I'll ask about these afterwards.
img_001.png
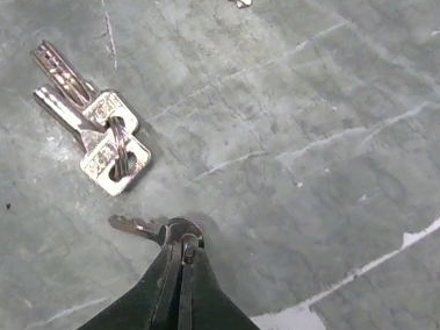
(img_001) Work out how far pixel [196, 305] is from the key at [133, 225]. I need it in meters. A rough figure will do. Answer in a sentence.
The estimated distance from the key at [133, 225] to pixel [196, 305] is 0.07 m.
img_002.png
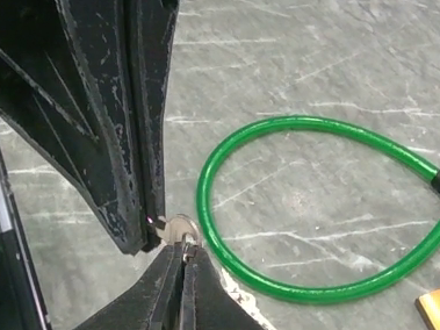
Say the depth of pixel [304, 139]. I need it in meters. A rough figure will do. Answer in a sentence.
The distance between the lens and pixel [304, 139] is 0.50 m.
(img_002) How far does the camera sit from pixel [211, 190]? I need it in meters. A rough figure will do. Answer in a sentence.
Pixel [211, 190] lies at roughly 0.47 m from the camera.
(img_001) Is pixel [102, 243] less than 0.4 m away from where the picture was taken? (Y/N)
Y.
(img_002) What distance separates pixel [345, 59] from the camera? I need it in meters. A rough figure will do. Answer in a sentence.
Relative to the camera, pixel [345, 59] sits at a depth of 0.55 m.
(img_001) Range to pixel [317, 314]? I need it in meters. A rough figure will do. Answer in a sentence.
Pixel [317, 314] has a depth from the camera of 0.16 m.
